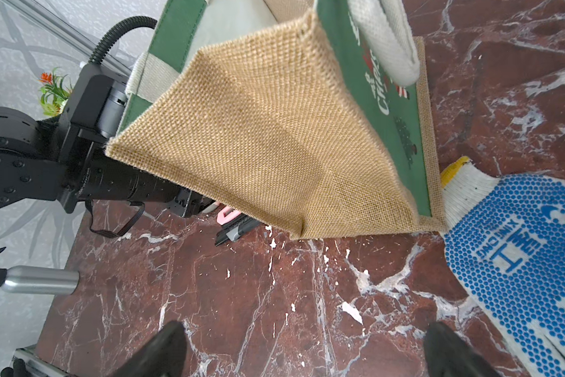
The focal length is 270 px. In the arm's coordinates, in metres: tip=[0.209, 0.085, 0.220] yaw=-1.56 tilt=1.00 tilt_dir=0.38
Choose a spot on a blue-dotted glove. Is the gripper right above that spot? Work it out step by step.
Blue-dotted glove: at (551, 269)
Where the gripper would land: (410, 321)
Gap right in the picture: about 0.118 m
Gap up in the picture: about 0.038 m
Picture right, in the arm's axes = (cos(yaw), sin(yaw)) = (cos(-1.56), sin(-1.56)) = (0.011, -1.000)
Picture up, in the arm's axes = (-sin(yaw), cos(yaw)) = (1.000, 0.011)
Move = gap right * picture right + gap up * picture up = 0.118 * (0.011, -1.000) + 0.038 * (1.000, 0.011) = (0.039, -0.118) m
Goal = tip + move = (0.209, 0.085) + (0.039, -0.118) = (0.248, -0.033) m
Distance to move = sqrt(0.039^2 + (-0.118)^2) = 0.124 m
Lined up (within 0.02 m)? 0.124 >= 0.02, so no
